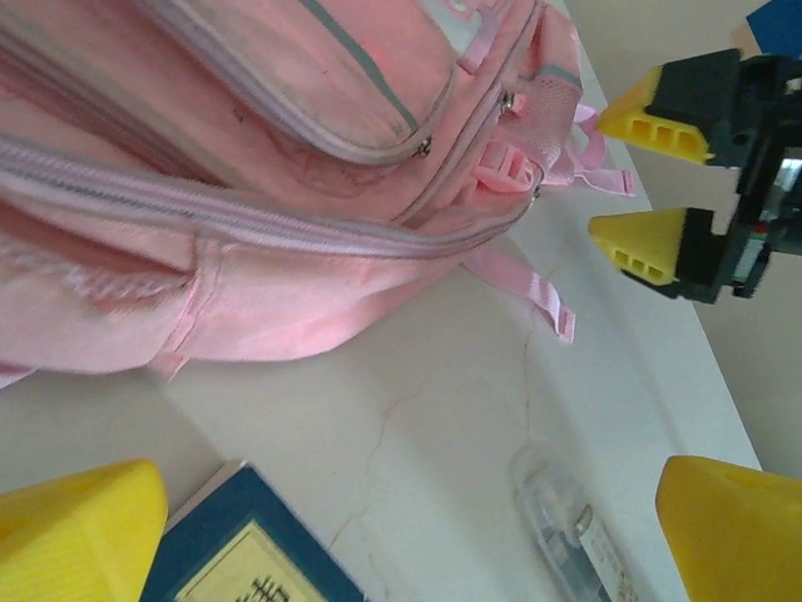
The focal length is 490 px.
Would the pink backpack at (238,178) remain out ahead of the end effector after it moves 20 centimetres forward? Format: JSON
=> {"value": false}
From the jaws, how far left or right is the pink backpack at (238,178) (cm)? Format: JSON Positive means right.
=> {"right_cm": -5.8}
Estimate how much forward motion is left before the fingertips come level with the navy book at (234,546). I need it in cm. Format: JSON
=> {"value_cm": 3.8}
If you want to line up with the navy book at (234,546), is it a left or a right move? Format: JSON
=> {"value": "left"}
